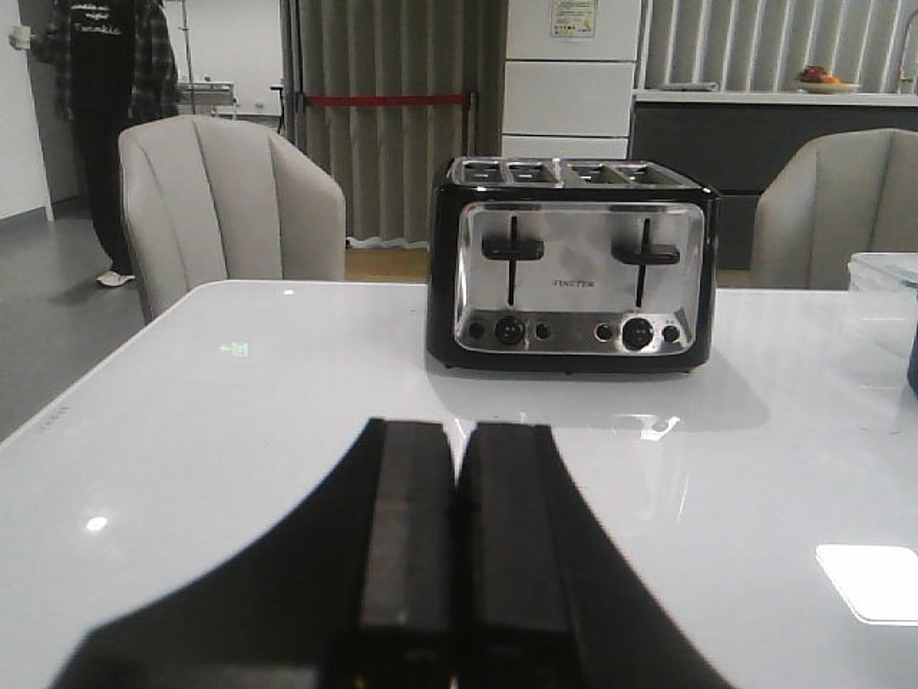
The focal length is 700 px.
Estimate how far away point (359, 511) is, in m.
0.090
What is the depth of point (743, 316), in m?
0.831
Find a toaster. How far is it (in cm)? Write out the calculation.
Position in the image: (571, 264)
Edges: (432, 261), (713, 269)
Span in pixels = sqrt((713 - 432)^2 + (269 - 261)^2) = 281 px
Actual span ≈ 24.8 cm
Distance from the camera = focal length * actual span / span in pixels = 700 * 24.8 / 281 = 61.8 cm
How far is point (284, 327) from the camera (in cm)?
77.0
